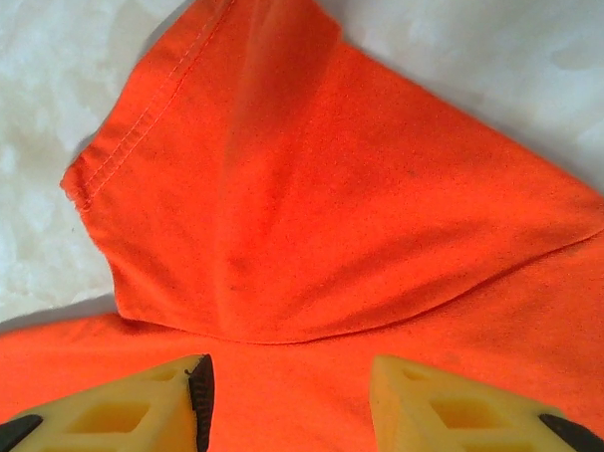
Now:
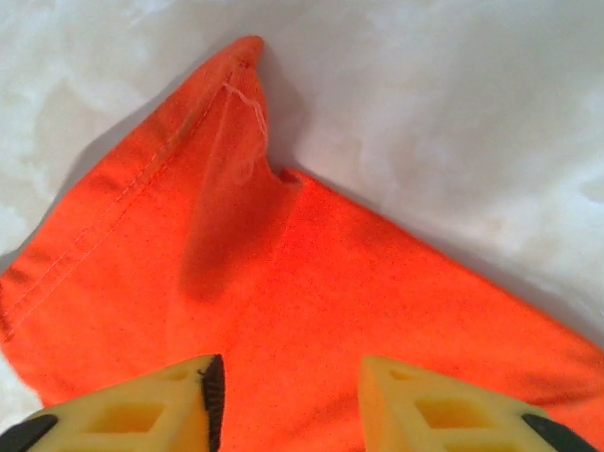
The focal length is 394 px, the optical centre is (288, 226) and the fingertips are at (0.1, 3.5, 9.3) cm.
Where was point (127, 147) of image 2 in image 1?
[182, 22]
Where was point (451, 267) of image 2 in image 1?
[468, 127]
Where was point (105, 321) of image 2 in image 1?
[163, 188]
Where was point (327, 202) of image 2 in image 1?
[363, 70]
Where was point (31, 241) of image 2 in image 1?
[107, 120]
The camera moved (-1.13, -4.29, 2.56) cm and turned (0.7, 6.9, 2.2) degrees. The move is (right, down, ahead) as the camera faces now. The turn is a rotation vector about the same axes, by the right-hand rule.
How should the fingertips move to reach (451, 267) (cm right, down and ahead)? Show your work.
Same point in image 1: (468, 127)
Lens distortion: small
Without the rotation = (468, 127) rotated by (-0.7, -6.9, -2.2) degrees = (409, 131)
Parallax in y = 131 - 267 = -136 px
Pixels from centre = 131 - 226 = -95 px
Depth = (focal length · move down - pixels from centre · move ahead) / parallax = (394 · (-4.29) - (-95) · 2.56) / (-136) = (-1690.26 - (-243.2)) / (-136) = -1447.06 / (-136) = 10.6 cm
Right of the camera = (x - centre x) · depth / focal length = (451 - 288) · 10.6 / 394 = 4.4 cm
Down from the camera = (y - centre y) · depth / focal length = (267 - 226) · 10.6 / 394 = 1.1 cm
Offset = (right, down, depth) - fingertips = (4.4, 1.1, 10.6) - (0.1, 3.5, 9.3) = (4.3, -2.4, 1.3) cm
Between the fingers? no
